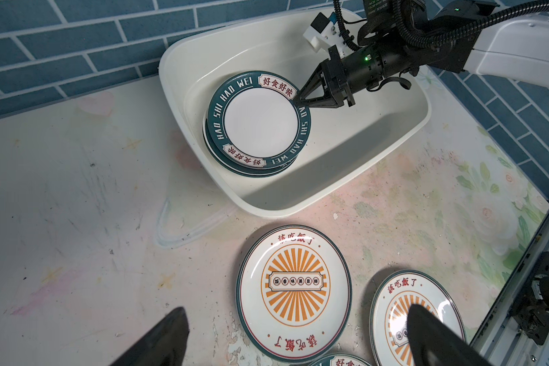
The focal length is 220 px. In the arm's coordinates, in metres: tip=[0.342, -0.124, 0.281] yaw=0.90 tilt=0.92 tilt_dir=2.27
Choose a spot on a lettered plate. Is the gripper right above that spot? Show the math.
Lettered plate: pixel (292, 283)
Spot straight below the gripper: (253, 295)
Error right in the image ≈ 0.059 m
Error up in the image ≈ 0.015 m
Image right, in the arm's axes = (cos(yaw), sin(yaw)) = (cos(0.90), sin(0.90)) = (0.622, 0.783)
Image up, in the arm's axes = (-sin(yaw), cos(yaw)) = (-0.783, 0.622)
Move = error right × image right + error up × image up = 0.059 × (0.622, 0.783) + 0.015 × (-0.783, 0.622) = (0.025, 0.056) m
Target = tip + move = (0.342, -0.124) + (0.025, 0.056) = (0.367, -0.068) m
Length of the move = √(0.025² + 0.056²) = 0.061 m
Lined up (within 0.02 m)? 0.061 ≥ 0.02, so no
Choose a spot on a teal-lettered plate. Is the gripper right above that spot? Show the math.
Teal-lettered plate: pixel (257, 125)
Spot straight below the gripper: (253, 295)
Error right in the image ≈ -0.016 m
Error up in the image ≈ 0.262 m
Image right, in the arm's axes = (cos(yaw), sin(yaw)) = (cos(0.90), sin(0.90)) = (0.622, 0.783)
Image up, in the arm's axes = (-sin(yaw), cos(yaw)) = (-0.783, 0.622)
Move = error right × image right + error up × image up = -0.016 × (0.622, 0.783) + 0.262 × (-0.783, 0.622) = (-0.215, 0.150) m
Target = tip + move = (0.342, -0.124) + (-0.215, 0.150) = (0.127, 0.026) m
Length of the move = √((-0.215)² + 0.150²) = 0.262 m
Lined up (within 0.02 m)? 0.262 ≥ 0.02, so no
